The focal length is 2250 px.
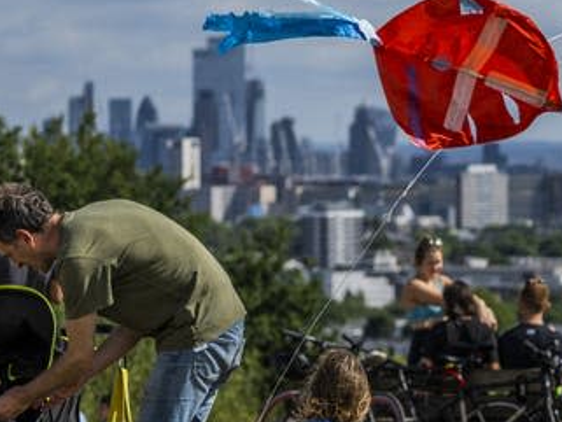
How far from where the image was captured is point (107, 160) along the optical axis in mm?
55151

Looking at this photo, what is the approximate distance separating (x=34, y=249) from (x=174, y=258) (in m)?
0.50

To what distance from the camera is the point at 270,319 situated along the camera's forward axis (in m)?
55.7

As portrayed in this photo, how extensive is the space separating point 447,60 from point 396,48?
254 mm

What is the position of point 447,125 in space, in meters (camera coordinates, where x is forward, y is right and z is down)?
(9.26, 0.69, -0.35)

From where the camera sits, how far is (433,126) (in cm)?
931

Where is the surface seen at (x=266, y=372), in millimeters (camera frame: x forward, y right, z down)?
(49622, -311, 3556)

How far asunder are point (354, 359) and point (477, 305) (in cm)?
752

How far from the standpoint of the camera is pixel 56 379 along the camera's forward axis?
26.2ft

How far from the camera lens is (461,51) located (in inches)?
361

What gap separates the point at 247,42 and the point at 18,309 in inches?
53.9

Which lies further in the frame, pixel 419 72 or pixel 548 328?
pixel 548 328

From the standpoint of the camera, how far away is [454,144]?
9.13 meters

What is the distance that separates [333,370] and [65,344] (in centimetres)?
139

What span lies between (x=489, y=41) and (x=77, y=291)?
2.28 metres

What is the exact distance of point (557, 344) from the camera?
50.4 ft

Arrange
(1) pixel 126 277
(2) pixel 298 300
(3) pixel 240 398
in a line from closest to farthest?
1. (1) pixel 126 277
2. (3) pixel 240 398
3. (2) pixel 298 300

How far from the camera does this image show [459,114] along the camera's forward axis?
9.22m

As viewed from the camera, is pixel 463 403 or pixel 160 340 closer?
pixel 160 340

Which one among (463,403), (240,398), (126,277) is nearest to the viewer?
(126,277)

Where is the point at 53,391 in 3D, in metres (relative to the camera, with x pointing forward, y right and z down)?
(8.14, -0.82, 0.65)

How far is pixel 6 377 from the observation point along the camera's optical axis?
343 inches

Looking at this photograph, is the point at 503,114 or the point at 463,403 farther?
the point at 463,403
